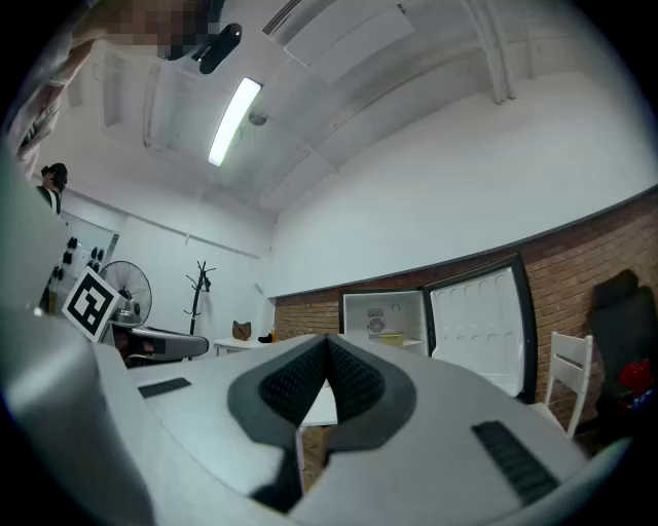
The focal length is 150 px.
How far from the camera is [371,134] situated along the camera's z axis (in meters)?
1.548

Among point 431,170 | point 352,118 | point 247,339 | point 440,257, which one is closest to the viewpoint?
point 440,257

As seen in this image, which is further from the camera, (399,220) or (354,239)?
(354,239)

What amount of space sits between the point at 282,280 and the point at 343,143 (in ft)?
6.818

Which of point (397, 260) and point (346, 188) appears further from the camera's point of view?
point (346, 188)

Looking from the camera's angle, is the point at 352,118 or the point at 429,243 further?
the point at 352,118

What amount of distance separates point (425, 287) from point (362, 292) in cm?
28.3

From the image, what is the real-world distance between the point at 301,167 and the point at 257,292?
2.075m

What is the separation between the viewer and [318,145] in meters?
1.720

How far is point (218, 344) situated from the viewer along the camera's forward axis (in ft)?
4.595

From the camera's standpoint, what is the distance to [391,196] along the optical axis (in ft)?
4.384

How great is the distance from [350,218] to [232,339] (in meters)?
2.121

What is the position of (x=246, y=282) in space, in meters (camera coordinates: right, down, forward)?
(-1.360, 0.364, 2.323)

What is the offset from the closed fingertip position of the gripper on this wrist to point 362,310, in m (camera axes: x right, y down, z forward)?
(0.190, 0.237, 0.735)

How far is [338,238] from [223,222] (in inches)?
80.10

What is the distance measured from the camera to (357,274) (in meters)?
1.384

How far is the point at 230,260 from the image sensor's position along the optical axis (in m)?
2.232

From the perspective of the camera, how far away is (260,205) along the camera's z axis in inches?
109.41

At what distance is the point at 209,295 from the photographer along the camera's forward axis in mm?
1856

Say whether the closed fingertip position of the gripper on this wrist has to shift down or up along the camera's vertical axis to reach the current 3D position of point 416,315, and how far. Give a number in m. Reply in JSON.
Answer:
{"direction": "down", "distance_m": 0.224}

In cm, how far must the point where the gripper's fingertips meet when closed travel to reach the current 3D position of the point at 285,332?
229.6

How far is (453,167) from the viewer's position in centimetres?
96.3

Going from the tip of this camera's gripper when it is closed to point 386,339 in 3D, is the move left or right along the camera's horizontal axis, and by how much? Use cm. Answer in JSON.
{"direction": "right", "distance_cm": 24.8}

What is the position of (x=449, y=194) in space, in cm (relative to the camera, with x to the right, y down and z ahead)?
(92.2, -50.1, 96.5)

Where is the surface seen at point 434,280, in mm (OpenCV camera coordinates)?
(767, 157, 1008)

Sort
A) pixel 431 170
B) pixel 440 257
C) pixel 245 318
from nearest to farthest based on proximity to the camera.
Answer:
pixel 440 257
pixel 431 170
pixel 245 318

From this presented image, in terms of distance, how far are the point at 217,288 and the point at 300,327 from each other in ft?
4.461
